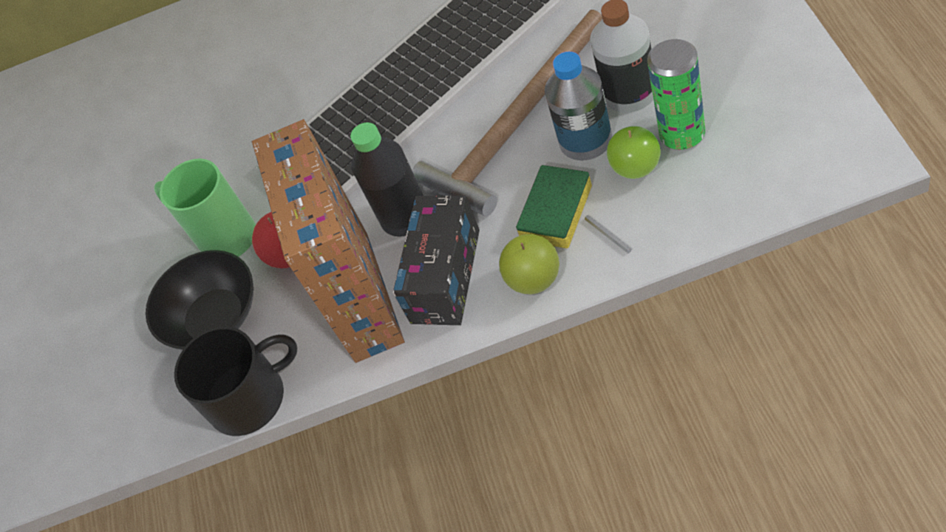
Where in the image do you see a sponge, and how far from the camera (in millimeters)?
[555, 205], 1270 millimeters

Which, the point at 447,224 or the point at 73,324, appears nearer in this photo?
the point at 447,224

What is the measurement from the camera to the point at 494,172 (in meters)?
1.351

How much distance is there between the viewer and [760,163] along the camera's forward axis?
126.8 centimetres

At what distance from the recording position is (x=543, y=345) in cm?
209.5

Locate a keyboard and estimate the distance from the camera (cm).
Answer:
[425,74], 144.2 cm

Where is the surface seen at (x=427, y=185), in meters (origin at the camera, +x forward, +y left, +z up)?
(1.344, 0.054, 0.096)

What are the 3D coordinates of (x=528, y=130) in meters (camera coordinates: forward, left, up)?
(1.374, -0.067, 0.164)

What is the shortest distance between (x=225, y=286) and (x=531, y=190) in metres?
0.381

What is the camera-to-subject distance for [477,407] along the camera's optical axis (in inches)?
81.01

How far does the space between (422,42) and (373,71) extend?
0.074 meters

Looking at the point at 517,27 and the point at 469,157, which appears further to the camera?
the point at 517,27

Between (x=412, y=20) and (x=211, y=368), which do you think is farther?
(x=412, y=20)

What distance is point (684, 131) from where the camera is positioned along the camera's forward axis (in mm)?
1271

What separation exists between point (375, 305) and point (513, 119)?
0.320 meters

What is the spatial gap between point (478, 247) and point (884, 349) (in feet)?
3.139

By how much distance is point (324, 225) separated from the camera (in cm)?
108.8

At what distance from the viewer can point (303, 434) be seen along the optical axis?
2.113 m

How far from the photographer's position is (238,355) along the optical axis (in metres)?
1.266
